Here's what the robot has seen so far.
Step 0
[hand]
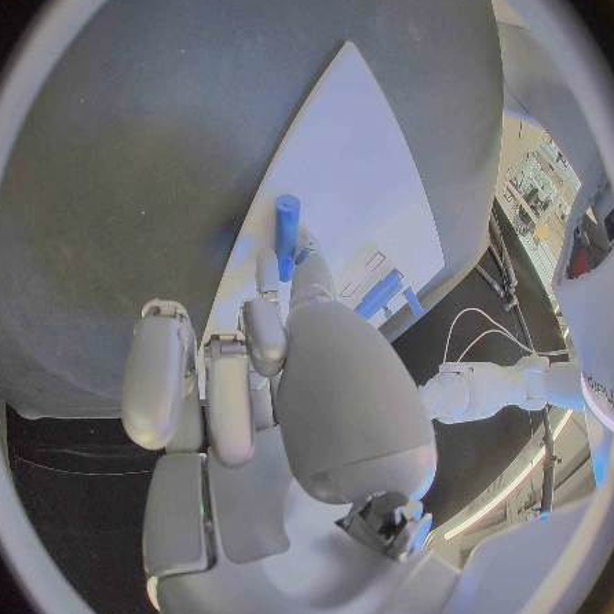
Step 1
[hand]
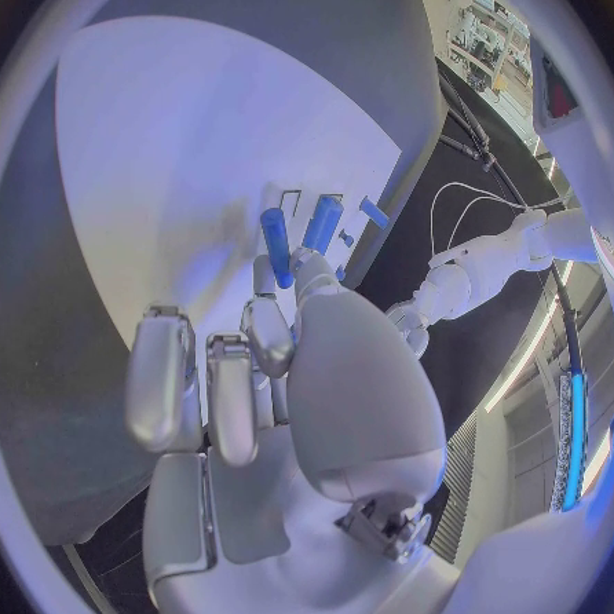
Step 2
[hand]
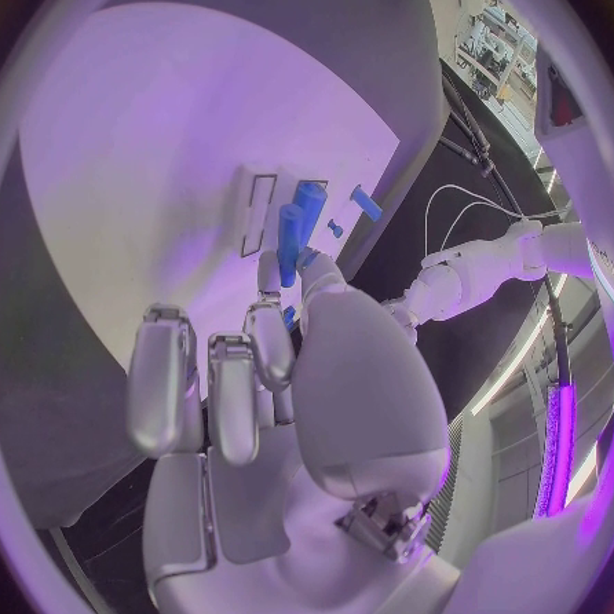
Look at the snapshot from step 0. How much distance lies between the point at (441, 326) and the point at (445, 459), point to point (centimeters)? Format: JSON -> {"value_cm": 65}
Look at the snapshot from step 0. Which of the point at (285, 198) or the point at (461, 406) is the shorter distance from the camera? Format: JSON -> {"value": "point at (285, 198)"}
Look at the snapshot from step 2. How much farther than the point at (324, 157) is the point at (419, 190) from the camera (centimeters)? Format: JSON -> {"value_cm": 43}
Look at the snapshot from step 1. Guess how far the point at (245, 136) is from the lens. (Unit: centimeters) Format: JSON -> {"value_cm": 8}
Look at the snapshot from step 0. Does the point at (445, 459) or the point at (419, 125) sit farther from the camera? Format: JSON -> {"value": "point at (445, 459)"}
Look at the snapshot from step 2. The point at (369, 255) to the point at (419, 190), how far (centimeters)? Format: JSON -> {"value_cm": 31}
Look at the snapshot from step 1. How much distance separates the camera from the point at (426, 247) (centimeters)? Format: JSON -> {"value_cm": 65}
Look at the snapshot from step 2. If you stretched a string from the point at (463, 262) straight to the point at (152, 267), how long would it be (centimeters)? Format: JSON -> {"value_cm": 45}
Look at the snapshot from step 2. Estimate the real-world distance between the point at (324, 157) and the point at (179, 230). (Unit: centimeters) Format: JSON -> {"value_cm": 13}
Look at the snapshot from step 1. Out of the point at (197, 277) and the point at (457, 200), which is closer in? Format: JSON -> {"value": "point at (197, 277)"}
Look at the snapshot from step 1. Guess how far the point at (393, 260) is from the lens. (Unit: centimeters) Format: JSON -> {"value_cm": 75}
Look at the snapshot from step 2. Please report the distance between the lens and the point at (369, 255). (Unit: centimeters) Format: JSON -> {"value_cm": 80}
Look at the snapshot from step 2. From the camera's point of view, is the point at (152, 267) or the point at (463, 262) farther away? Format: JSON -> {"value": "point at (463, 262)"}
